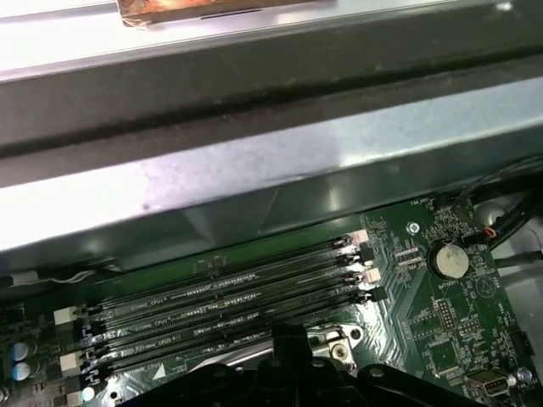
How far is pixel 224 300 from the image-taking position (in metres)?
0.177

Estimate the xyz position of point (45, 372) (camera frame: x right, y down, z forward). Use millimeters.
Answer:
(-109, 81, 162)

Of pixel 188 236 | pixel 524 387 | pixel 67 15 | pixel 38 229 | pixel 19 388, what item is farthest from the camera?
pixel 67 15

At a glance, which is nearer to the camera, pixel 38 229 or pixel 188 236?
pixel 38 229

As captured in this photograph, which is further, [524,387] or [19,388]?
[524,387]

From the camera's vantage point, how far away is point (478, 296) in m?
0.194

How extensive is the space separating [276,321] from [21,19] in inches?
9.93

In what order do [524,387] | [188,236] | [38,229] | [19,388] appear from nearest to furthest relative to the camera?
[38,229] < [188,236] < [19,388] < [524,387]

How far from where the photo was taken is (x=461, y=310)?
0.627 feet

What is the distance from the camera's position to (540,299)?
0.697ft

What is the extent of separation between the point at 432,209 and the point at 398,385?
0.432 ft

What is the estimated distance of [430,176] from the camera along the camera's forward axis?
0.471ft

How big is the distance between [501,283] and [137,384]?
0.210 m

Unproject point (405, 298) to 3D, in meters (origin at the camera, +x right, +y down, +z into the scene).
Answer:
(0.077, 0.051, 0.189)

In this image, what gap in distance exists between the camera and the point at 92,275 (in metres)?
0.169

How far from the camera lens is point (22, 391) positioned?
160mm

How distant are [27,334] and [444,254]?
0.224 meters

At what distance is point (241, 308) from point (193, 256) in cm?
3.8

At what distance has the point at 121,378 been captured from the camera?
0.541ft

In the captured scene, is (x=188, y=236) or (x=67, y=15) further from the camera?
(x=67, y=15)

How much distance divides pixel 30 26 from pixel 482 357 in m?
0.345

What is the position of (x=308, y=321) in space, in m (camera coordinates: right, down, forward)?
(0.021, 0.061, 0.180)

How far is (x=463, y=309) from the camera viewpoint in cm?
19.1
